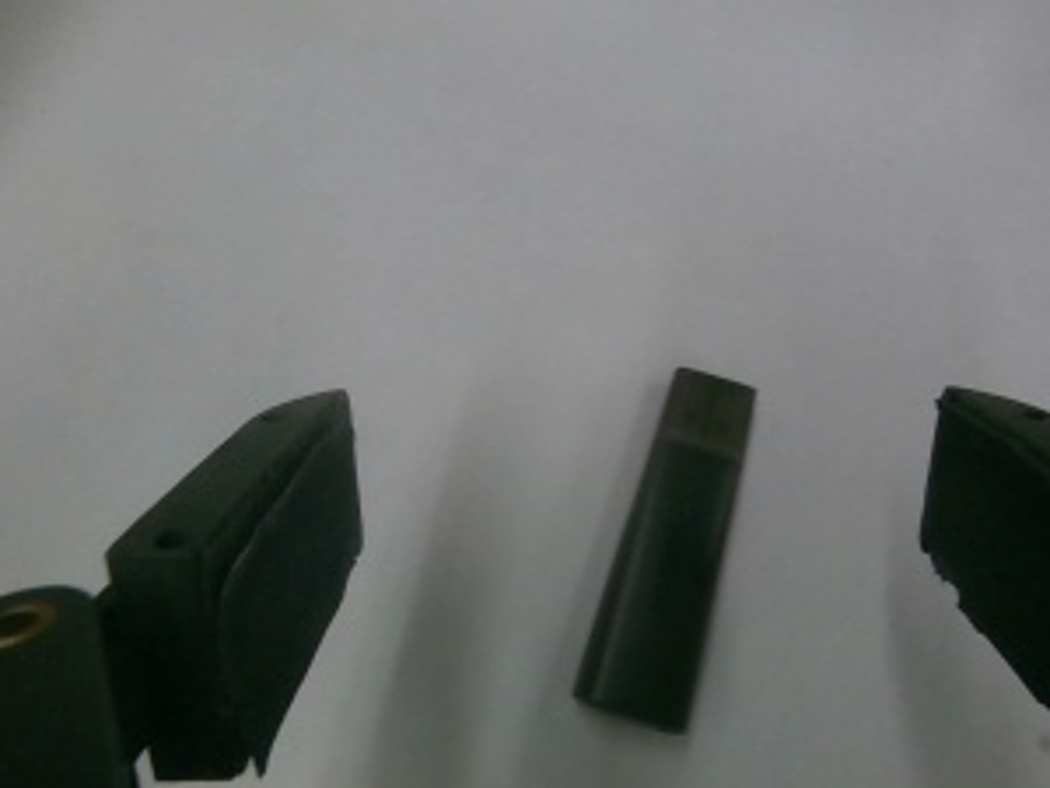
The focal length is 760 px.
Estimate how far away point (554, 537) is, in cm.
13.8
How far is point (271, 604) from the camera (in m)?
0.074
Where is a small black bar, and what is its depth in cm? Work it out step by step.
Location: (642, 656)
Opposite edges: (629, 714), (713, 378)
Size in pixels = √((713 - 629)² + (714 - 378)²) = 346 px
Real size ≈ 6.1 cm
Depth = focal length · real size / size in pixels = 760 · 6.1 / 346 = 13.4 cm
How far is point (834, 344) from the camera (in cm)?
15.8
